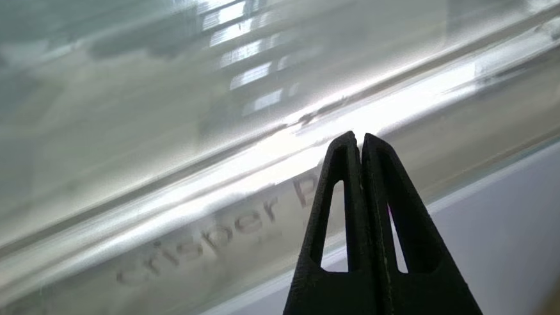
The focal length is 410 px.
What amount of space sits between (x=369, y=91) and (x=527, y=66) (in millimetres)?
114

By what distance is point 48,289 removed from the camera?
0.24 metres

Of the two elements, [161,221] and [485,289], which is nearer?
[161,221]

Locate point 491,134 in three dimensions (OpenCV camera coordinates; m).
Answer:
(0.132, -0.015, 0.246)

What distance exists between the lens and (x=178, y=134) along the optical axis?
23.8 centimetres

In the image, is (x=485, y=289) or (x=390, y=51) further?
(x=485, y=289)

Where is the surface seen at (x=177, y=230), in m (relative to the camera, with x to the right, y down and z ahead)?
(-0.058, 0.041, 0.244)

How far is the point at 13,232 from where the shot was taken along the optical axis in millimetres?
234

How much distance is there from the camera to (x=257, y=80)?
23.8cm

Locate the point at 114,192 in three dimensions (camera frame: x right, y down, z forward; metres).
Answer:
(-0.091, 0.019, 0.240)

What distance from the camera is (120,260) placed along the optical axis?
24.1 cm

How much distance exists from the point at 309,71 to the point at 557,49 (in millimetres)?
168

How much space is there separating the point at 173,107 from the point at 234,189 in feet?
0.19

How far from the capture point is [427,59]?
0.803ft

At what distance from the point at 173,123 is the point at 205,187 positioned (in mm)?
40

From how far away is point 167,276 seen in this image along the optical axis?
0.24 meters

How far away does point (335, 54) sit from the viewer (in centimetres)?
24.4

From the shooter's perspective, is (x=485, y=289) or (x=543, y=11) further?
(x=485, y=289)

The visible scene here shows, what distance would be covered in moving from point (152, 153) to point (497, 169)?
20.2 cm

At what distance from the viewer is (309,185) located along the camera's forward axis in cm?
23.7

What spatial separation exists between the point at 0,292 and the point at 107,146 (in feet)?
0.31
